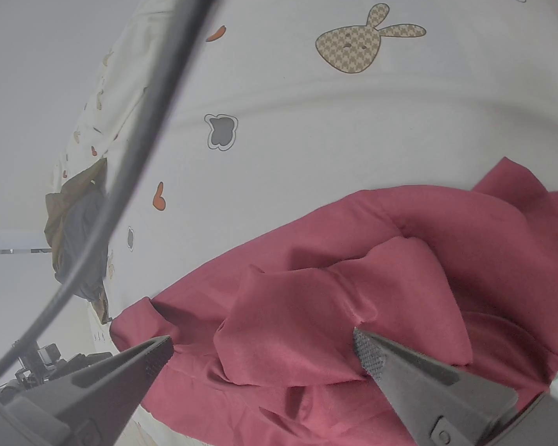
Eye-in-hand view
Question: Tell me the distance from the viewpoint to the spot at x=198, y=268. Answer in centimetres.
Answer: 19.3cm.

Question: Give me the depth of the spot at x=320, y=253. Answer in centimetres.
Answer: 12.3cm.

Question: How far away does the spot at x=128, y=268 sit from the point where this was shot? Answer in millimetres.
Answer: 332mm.

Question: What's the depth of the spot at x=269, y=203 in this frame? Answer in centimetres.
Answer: 16.1cm.

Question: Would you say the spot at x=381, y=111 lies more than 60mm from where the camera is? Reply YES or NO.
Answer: YES.

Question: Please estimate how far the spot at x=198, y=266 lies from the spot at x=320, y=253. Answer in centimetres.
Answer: 13.2cm.

